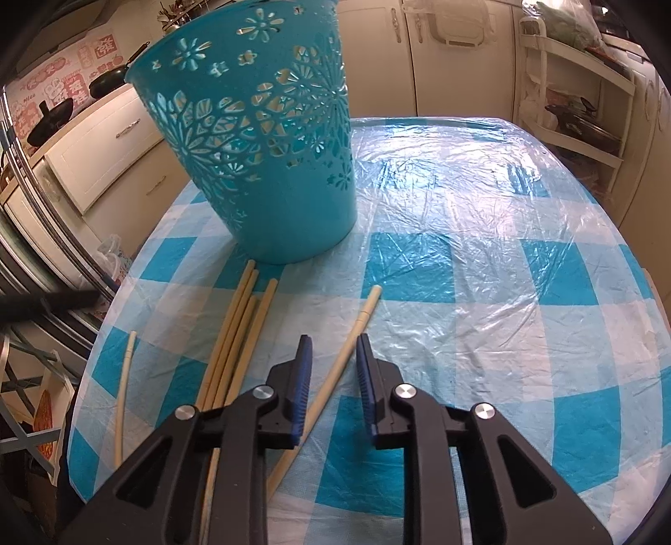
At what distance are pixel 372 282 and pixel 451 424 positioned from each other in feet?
0.327

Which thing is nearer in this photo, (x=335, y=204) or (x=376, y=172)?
(x=335, y=204)

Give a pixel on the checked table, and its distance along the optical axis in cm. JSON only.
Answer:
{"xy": [482, 260], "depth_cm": 14.6}

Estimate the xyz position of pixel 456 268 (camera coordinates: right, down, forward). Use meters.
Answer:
(0.074, -0.007, 0.147)

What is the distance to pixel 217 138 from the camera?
96 mm

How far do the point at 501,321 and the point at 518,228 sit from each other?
0.085 m

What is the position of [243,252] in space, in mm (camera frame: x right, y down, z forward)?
(-73, -23, 196)

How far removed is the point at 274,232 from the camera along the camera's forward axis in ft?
0.498

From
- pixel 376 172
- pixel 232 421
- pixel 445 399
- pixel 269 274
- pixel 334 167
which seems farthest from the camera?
pixel 376 172

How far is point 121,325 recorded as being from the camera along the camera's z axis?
0.175 meters

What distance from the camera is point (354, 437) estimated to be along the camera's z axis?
0.335 ft

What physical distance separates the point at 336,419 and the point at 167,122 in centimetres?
16.5

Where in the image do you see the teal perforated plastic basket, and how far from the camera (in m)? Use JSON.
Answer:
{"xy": [269, 168], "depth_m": 0.115}

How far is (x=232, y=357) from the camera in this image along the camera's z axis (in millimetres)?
137

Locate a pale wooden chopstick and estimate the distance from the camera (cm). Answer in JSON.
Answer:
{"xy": [342, 356], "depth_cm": 12.8}

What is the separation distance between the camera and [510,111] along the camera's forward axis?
0.606 metres

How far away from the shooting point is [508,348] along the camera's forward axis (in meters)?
0.109

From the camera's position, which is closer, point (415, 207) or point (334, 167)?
point (334, 167)

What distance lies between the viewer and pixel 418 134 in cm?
26.4

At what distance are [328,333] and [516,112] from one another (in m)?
0.996
